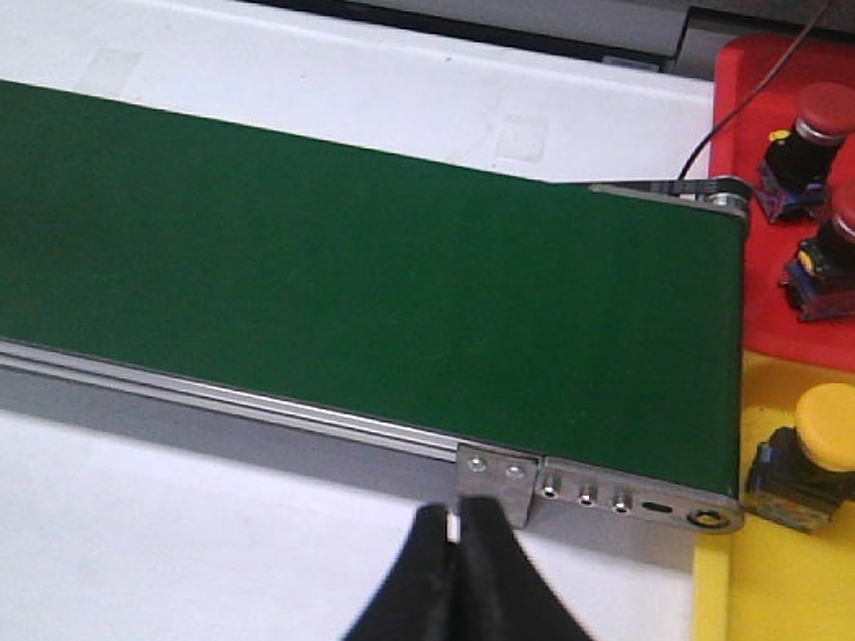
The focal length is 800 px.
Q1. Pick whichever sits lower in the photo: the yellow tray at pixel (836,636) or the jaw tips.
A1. the yellow tray at pixel (836,636)

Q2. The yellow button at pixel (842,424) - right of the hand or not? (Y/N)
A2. Y

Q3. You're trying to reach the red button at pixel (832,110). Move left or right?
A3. right

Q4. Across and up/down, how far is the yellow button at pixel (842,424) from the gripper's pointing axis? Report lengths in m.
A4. 0.148 m right, 0.069 m down

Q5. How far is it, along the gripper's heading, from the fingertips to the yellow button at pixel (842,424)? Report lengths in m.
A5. 0.189 m

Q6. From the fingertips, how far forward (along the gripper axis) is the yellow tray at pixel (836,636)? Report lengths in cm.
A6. 18.4 cm

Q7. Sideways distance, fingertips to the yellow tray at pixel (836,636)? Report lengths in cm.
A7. 16.0 cm right

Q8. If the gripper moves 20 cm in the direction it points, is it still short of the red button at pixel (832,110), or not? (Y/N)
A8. Y

